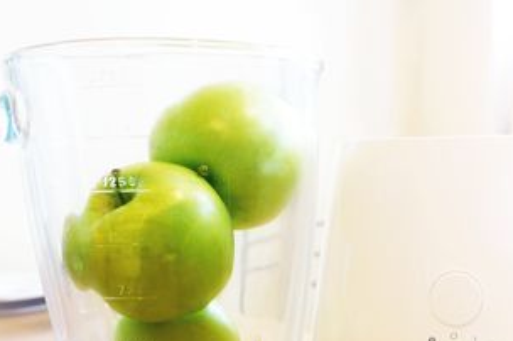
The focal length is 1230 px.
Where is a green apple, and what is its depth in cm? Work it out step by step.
Location: (151, 242)
Edges: (64, 235), (233, 247)
Apparent size = √((233 − 64)² + (247 − 235)²) = 169 px
Actual size ≈ 7.4 cm
Distance = focal length × actual size / apparent size = 1230 × 7.4 / 169 = 53.9 cm
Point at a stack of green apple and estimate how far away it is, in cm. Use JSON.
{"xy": [183, 248], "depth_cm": 53.3}
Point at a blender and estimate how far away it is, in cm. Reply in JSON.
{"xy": [151, 262], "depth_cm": 53.6}
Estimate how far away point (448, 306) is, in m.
0.574
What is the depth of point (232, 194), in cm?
56.0
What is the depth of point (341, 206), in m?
0.608
